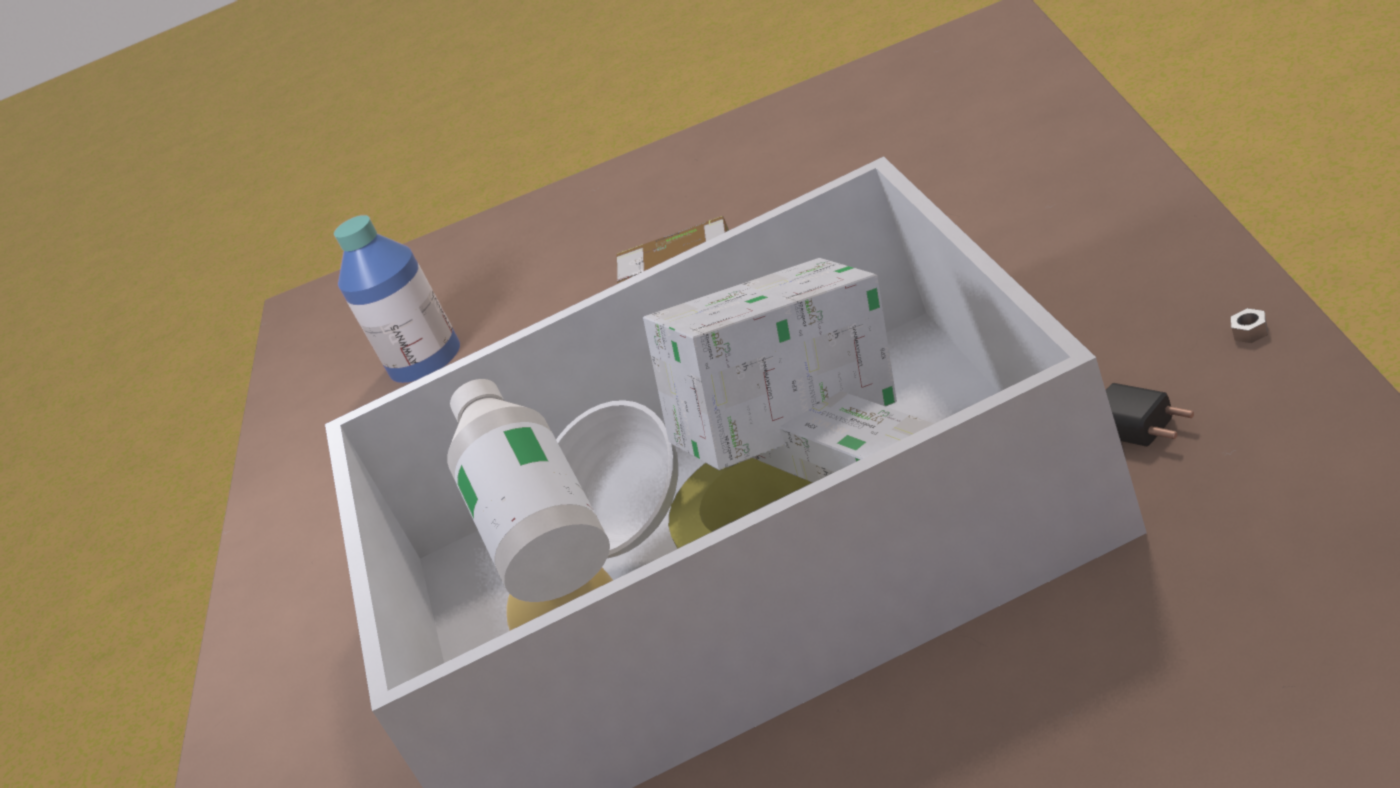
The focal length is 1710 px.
Is the bottle at 393,303 further away from the camera than the spot at 1222,117? Answer yes or no.
No
Distance from camera to the box at 767,357: does it exceed 0.4 meters? Answer yes or no.
Yes
Hey, which is nearer the camera, the bowl at 623,469 or the spot at 987,654? Reply in plain English.
I'd say the spot at 987,654.
So which is further, the spot at 30,736 or the spot at 1138,47? Reply in plain English.
The farther one is the spot at 1138,47.
Give me the depth of the spot at 599,570. I need it in m. Reply in plain English.
Roughly 0.953 meters.
Determine whether the spot at 183,251 is located at a distance greater than 3 meters from the camera. Answer yes or no.
Yes
